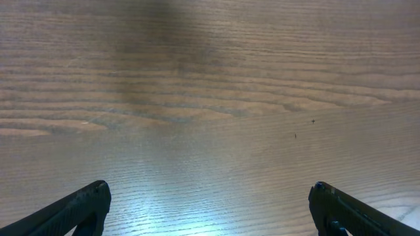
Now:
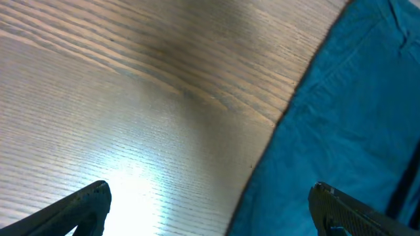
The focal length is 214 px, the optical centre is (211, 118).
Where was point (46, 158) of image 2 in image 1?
out of view
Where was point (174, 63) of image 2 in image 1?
[28, 107]
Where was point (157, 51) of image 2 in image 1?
[3, 102]
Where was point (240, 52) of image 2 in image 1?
[97, 66]
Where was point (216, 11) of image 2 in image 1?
[52, 36]
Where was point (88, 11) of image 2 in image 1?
out of view
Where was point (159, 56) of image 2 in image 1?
[8, 106]
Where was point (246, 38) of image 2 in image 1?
[98, 49]
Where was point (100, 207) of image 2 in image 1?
on the gripper
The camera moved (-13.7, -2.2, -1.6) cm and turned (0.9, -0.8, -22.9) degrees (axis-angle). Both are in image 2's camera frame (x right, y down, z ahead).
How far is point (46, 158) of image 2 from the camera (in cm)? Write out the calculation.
In image 1: out of view, so can't triangulate
Estimated depth ≈ 22.8 cm
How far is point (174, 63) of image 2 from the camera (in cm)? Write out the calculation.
In image 1: (28, 107)
Lens distortion: small
With the camera's turn undone = (28, 107) rotated by (-0.9, 0.8, 22.9) degrees = (51, 42)
Disparity in x = 51 − 174 = -123 px
Pixels from centre = 51 − 211 = -160 px
Depth = (focal length × move right − pixels from centre × move ahead) ÷ disparity = (214 × (-13.7) − (-160) × (-1.6)) ÷ (-123) = (-2931.8 − 256) ÷ (-123) = -3187.8 ÷ (-123) = 25.9 cm
